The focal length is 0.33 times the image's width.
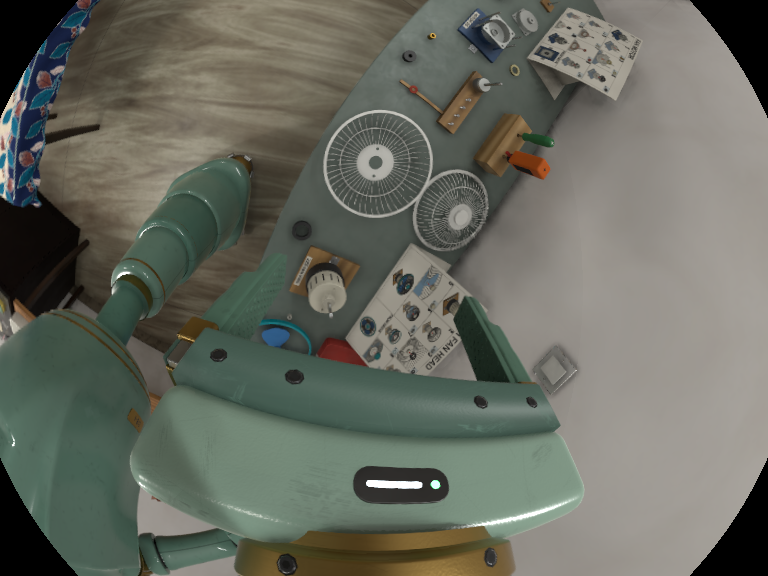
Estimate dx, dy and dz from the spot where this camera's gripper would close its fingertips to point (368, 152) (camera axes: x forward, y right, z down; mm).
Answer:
(409, -33, -334)

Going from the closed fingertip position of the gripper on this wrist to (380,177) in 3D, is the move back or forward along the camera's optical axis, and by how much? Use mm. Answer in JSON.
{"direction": "forward", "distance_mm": 457}

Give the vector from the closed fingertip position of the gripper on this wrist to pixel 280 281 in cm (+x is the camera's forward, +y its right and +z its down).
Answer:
(-1.8, -5.3, -0.5)

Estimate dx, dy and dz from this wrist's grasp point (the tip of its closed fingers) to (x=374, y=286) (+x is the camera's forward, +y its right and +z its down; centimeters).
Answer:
(66.1, -2.5, -0.6)

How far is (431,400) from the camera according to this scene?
2.37 inches

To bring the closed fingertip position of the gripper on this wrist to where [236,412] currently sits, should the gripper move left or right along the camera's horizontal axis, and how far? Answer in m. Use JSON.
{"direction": "left", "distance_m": 0.025}

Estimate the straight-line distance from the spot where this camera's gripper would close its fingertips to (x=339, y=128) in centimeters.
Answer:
47.5

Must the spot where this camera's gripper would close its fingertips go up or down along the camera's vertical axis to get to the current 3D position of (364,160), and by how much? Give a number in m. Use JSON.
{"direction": "up", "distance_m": 0.316}

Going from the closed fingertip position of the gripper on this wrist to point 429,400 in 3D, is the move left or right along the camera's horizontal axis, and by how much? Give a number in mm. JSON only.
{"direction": "right", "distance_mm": 17}

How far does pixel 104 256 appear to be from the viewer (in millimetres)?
972

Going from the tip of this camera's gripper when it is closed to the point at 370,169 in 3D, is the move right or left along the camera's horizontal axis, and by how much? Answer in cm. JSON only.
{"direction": "left", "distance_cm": 2.9}

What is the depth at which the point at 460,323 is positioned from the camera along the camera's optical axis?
15.1cm

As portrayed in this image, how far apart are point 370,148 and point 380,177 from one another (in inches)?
3.23

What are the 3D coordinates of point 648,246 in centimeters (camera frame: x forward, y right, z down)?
(34.5, 60.6, -9.5)

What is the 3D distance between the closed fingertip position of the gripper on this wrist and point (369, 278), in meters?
0.639

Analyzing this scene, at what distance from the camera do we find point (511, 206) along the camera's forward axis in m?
0.728

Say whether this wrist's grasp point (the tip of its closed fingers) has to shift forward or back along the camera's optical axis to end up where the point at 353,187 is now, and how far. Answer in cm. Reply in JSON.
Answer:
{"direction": "forward", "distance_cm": 45.5}

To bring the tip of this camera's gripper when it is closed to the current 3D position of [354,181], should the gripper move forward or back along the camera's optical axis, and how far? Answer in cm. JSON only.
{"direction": "forward", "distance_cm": 44.6}

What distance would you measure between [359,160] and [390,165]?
0.270ft

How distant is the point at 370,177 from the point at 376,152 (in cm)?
6.7
